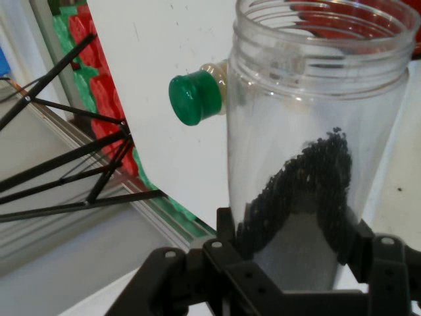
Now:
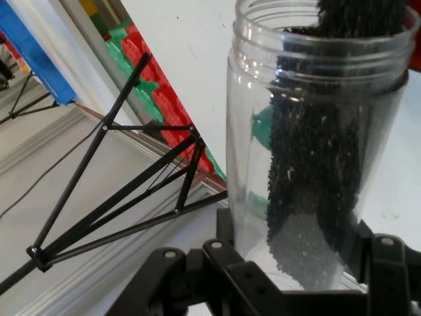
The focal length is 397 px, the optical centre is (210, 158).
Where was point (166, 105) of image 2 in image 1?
[102, 95]
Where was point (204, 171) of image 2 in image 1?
[128, 173]
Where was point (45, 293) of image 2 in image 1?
out of view
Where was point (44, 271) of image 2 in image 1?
out of view
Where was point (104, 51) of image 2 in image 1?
[50, 26]
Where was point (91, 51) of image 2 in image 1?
[35, 23]
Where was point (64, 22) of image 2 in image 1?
out of view
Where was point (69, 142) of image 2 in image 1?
out of view
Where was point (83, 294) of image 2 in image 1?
out of view
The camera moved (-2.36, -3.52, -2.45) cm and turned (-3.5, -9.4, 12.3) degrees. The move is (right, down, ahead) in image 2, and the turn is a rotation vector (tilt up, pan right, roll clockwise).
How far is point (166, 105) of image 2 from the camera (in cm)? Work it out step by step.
In image 1: (102, 95)
Lens distortion: small
With the camera's turn undone = (102, 95) rotated by (3.5, 9.4, -12.3) degrees = (155, 90)
Shift in y = 90 − 105 = -15 px
Pixels from centre = 90 − 158 = -68 px
Depth = (focal length × move down − pixels from centre × move ahead) ÷ shift = (397 × (-3.52) − (-68) × (-2.45)) ÷ (-15) = (-1397.44 − 166.6) ÷ (-15) = -1564.04 ÷ (-15) = 104.3 cm
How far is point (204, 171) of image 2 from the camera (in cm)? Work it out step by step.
In image 1: (128, 173)
Lens distortion: small
With the camera's turn undone = (128, 173) rotated by (3.5, 9.4, -12.3) degrees = (196, 159)
Shift in y = 159 − 171 = -12 px
Pixels from centre = 159 − 158 = 1 px
Depth = (focal length × move down − pixels from centre × move ahead) ÷ shift = (397 × (-3.52) − 1 × (-2.45)) ÷ (-12) = (-1397.44 − (-2.45)) ÷ (-12) = -1394.99 ÷ (-12) = 116.2 cm
